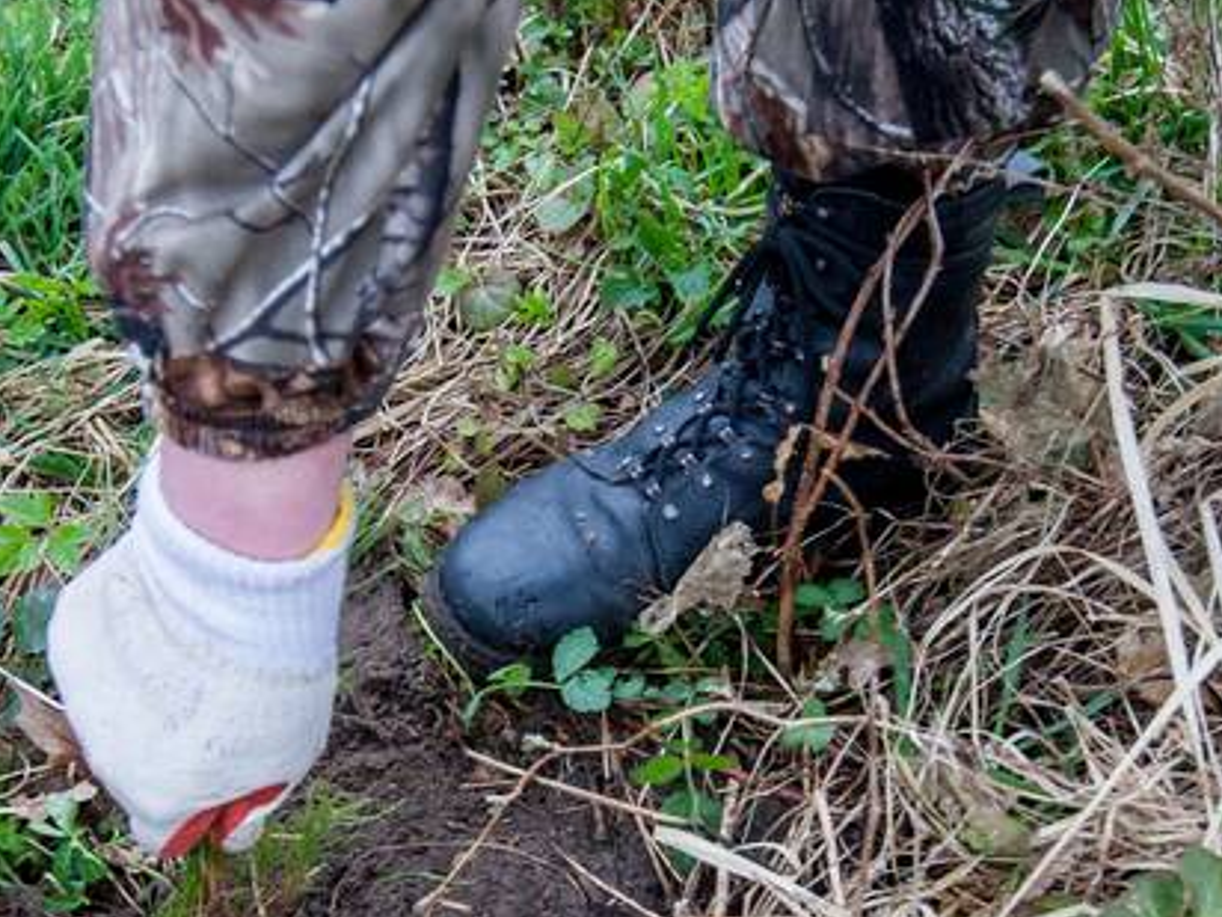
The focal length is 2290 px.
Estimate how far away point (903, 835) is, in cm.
106.8
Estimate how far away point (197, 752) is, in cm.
87.2
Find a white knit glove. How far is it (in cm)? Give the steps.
Pixel: (197, 675)
Edge pixels: (155, 461), (200, 844)
Apparent size = sqrt((200 - 155)^2 + (844 - 461)^2) = 386 px
Physical size ≈ 14.6 cm
Depth = focal length * physical size / apparent size = 2290 * 14.6 / 386 = 86.6 cm
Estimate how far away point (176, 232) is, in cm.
75.4
